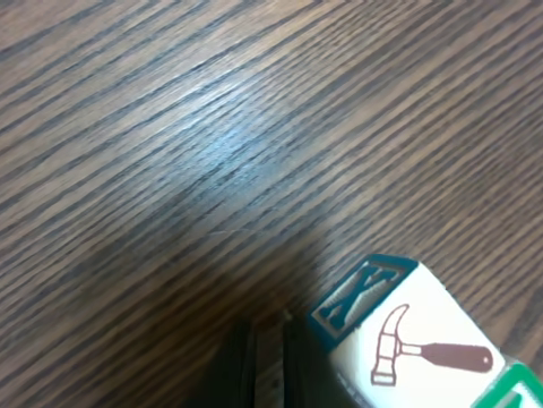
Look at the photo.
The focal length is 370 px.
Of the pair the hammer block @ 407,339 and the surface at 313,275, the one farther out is the surface at 313,275.
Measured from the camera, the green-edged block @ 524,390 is 0.078 metres away.
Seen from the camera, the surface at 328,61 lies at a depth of 0.111 metres.
